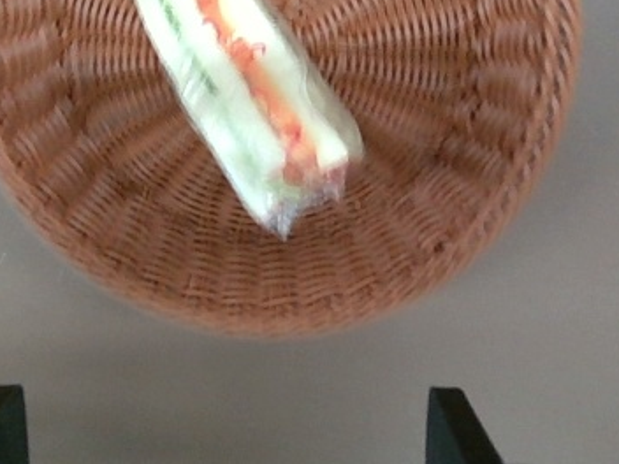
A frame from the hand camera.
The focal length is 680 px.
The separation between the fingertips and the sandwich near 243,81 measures 14.9 cm.
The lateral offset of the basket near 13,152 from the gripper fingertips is 12.3 cm to the left.
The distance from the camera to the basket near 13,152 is 34.3 cm.
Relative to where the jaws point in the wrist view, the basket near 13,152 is 3.5 cm up.
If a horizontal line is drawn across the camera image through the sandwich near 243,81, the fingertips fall below it.
